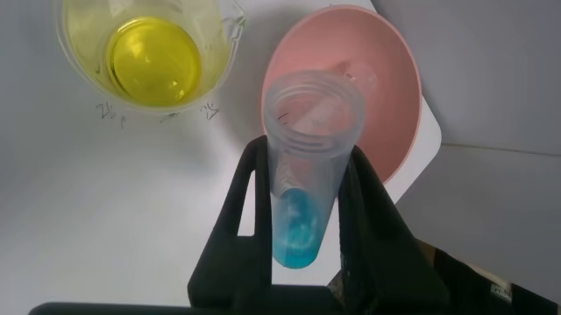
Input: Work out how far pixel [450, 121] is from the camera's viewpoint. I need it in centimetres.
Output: 35.1 centimetres
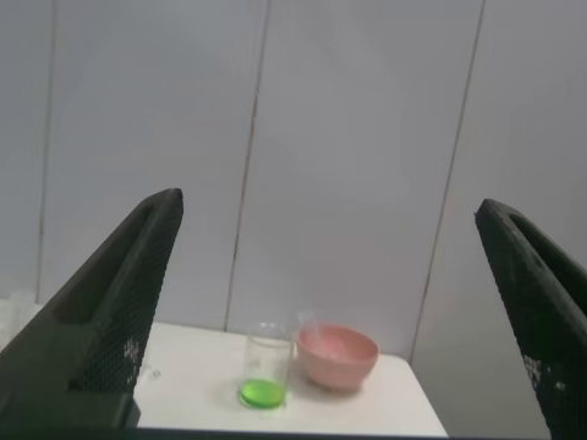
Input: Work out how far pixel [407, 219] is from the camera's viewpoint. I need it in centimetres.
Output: 80.0 centimetres
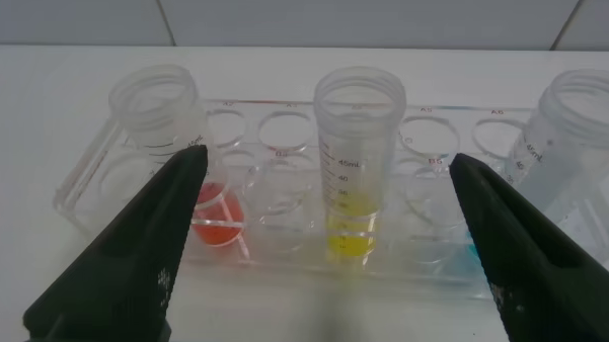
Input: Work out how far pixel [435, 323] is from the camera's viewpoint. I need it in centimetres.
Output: 17.7 centimetres
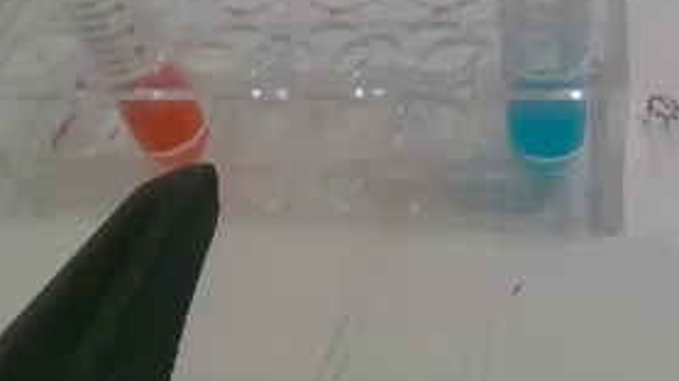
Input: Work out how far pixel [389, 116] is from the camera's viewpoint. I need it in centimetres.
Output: 32.2 centimetres
